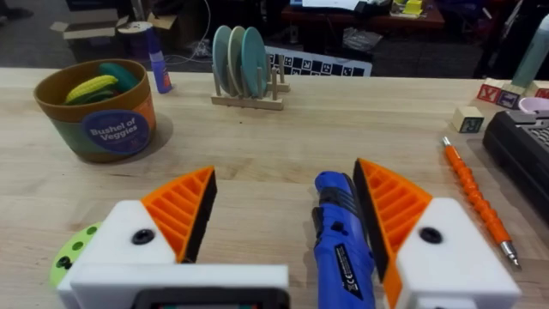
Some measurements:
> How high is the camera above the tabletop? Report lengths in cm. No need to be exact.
29
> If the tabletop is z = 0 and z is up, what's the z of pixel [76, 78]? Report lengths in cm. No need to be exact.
8
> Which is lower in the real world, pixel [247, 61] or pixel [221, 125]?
pixel [221, 125]
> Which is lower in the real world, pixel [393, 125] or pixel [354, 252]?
pixel [393, 125]
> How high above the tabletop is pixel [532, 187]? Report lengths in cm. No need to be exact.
3
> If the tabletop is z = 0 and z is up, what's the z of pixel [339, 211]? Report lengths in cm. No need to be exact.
4
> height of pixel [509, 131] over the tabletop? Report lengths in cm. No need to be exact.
5
